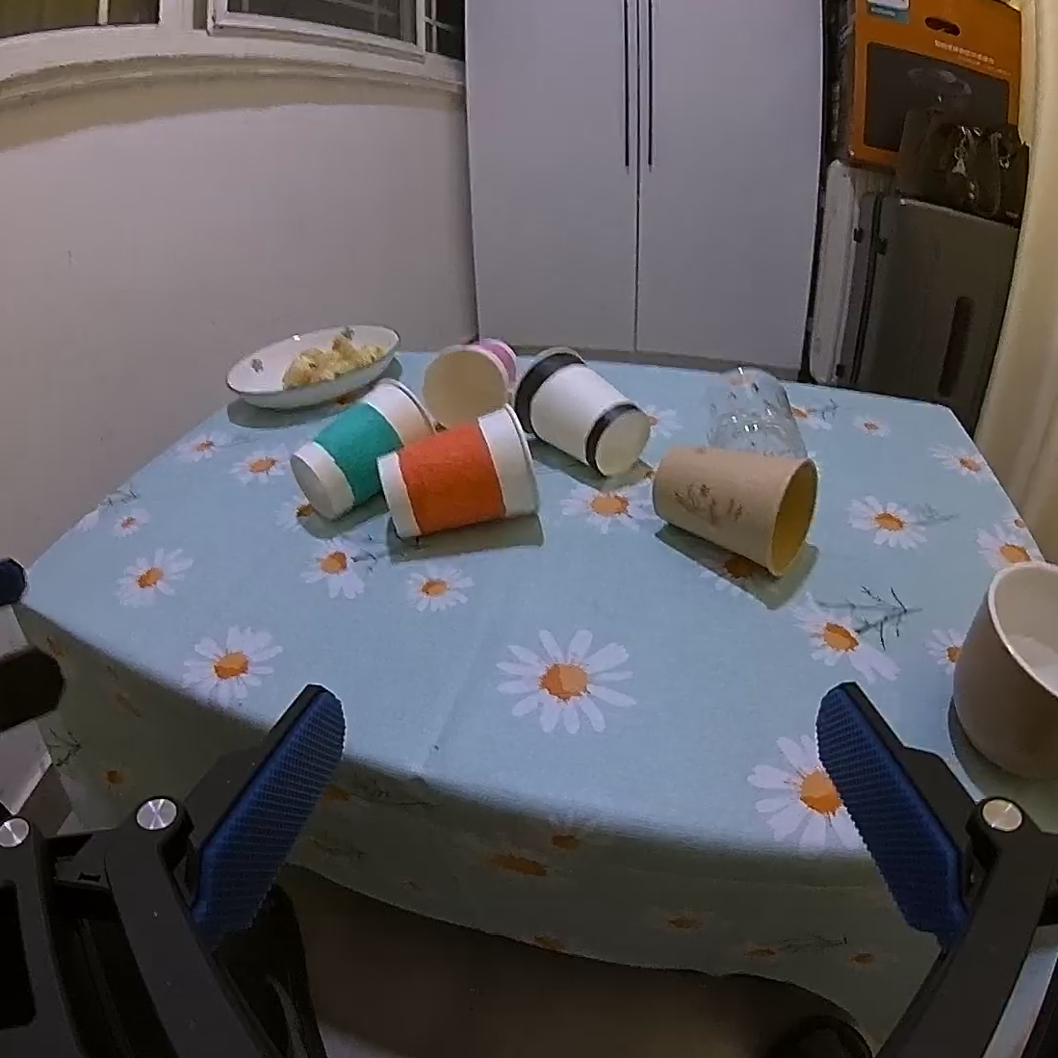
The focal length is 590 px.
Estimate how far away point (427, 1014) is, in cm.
43.6
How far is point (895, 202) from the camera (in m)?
0.92
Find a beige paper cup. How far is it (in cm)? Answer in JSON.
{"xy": [740, 501], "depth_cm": 31.9}
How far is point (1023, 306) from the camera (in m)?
0.88
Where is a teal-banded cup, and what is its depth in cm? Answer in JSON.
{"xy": [334, 470], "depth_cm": 36.9}
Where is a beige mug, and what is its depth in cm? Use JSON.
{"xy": [1035, 709], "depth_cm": 18.1}
